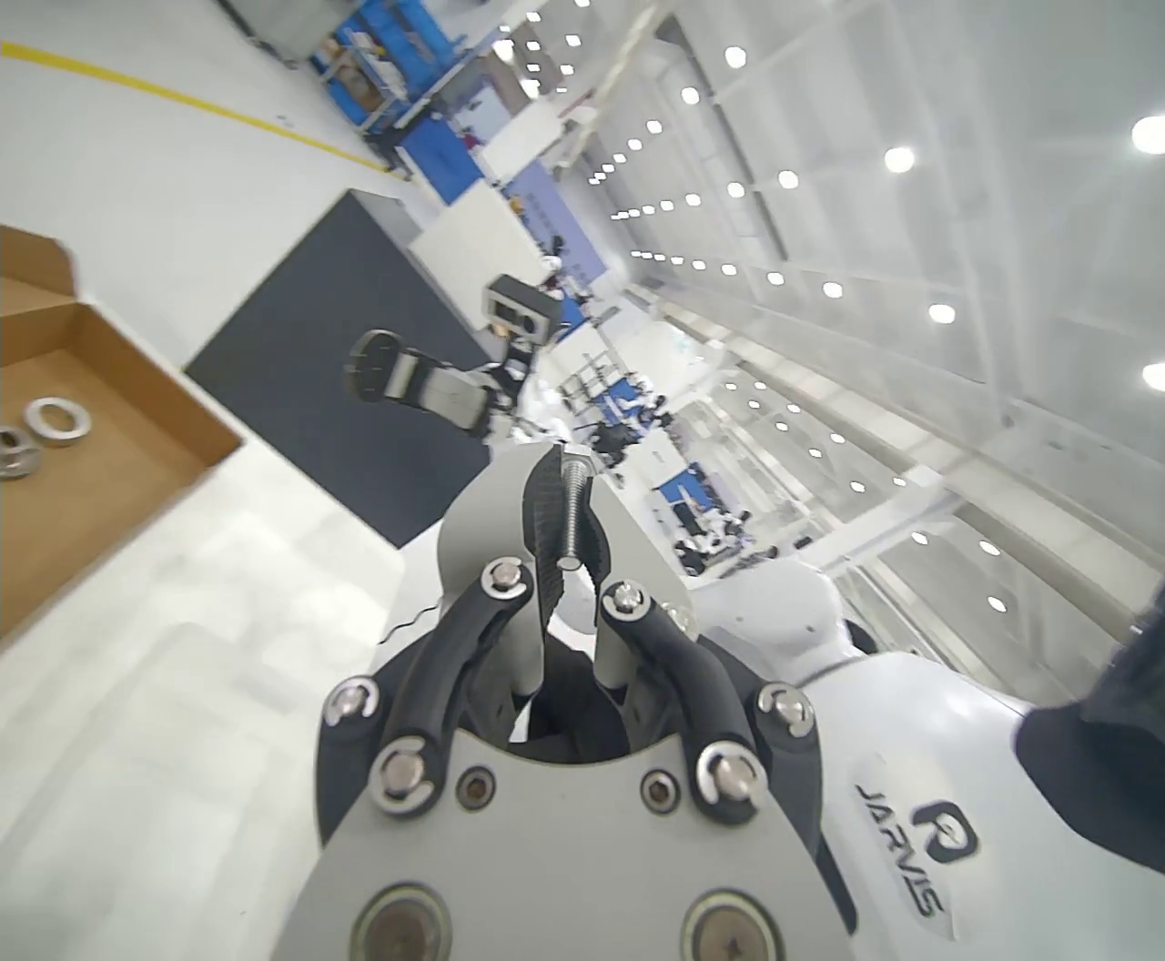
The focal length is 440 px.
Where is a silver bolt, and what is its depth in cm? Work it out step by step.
Position in the image: (576, 471)
Endpoints: (566, 569), (577, 460)
Apparent span = √((577 − 566)² + (569 − 460)²) = 110 px
Real span ≈ 3.3 cm
Depth = focal length × real span ÷ apparent span = 440 × 3.3 ÷ 110 = 13.2 cm
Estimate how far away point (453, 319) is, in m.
1.038
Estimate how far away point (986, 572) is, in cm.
491.3
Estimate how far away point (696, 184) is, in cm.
624.6
